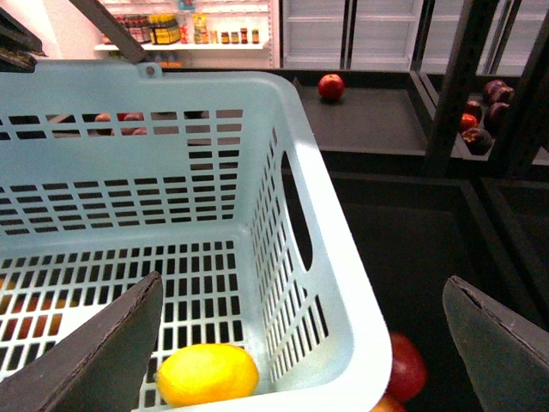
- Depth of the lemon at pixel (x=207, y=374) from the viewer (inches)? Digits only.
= 10.1
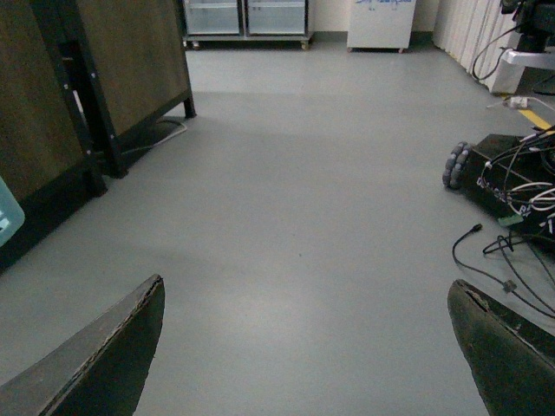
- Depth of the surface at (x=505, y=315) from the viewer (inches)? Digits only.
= 3.2
